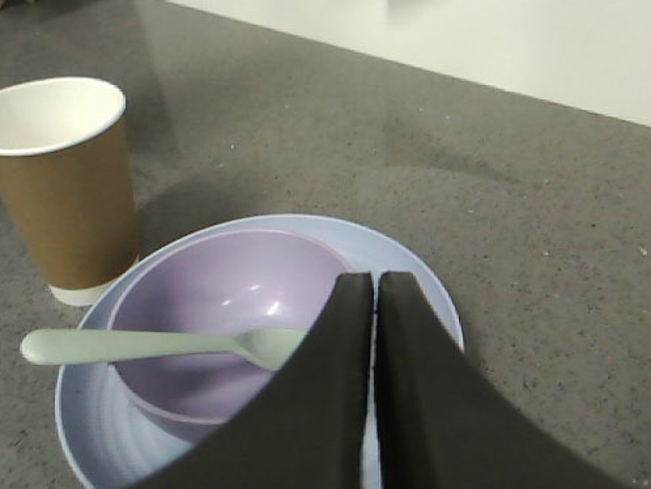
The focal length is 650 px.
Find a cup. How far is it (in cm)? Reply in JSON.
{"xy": [39, 166], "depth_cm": 36.1}
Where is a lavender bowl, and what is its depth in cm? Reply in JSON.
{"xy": [230, 283], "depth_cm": 41.7}
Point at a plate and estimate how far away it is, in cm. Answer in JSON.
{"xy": [111, 446], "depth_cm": 34.0}
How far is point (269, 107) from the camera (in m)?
0.671
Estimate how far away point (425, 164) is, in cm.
58.4
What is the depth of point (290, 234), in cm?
40.9
